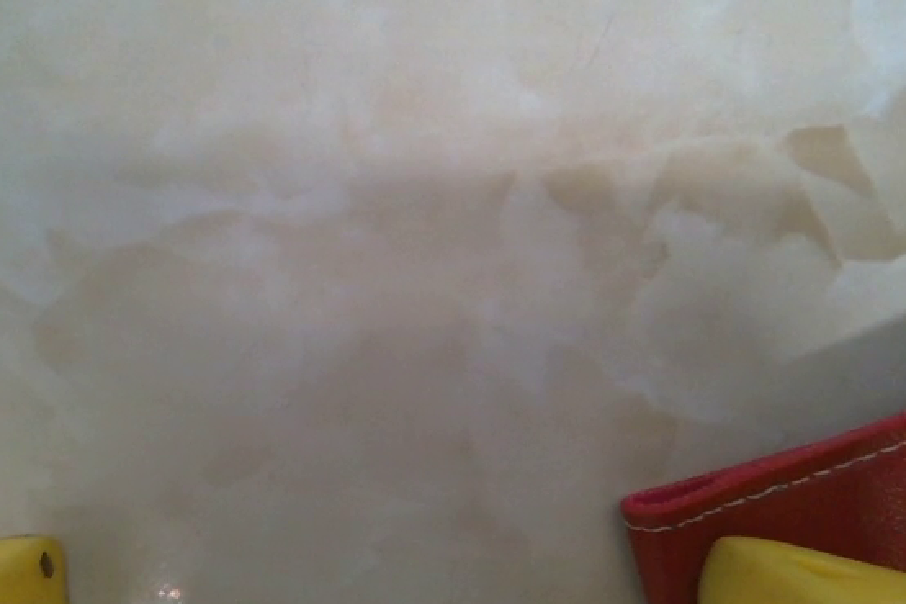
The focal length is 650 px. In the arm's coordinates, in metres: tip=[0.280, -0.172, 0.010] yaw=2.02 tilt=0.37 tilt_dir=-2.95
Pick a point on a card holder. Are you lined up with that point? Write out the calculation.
Card holder: pixel (802, 496)
Where the gripper would land: (385, 557)
Error right in the image: about 0.059 m
Error up in the image: about 0.010 m
Image right, in the arm's axes = (cos(yaw), sin(yaw)) = (cos(2.02), sin(2.02)) = (-0.434, 0.901)
Image up, in the arm's axes = (-sin(yaw), cos(yaw)) = (-0.901, -0.434)
Move = error right * image right + error up * image up = 0.059 * (-0.434, 0.901) + 0.010 * (-0.901, -0.434) = (-0.035, 0.049) m
Goal = tip + move = (0.280, -0.172) + (-0.035, 0.049) = (0.245, -0.123) m
Length of the move = sqrt((-0.035)^2 + 0.049^2) = 0.060 m
Lined up (within 0.02 m)? 0.060 >= 0.02, so no
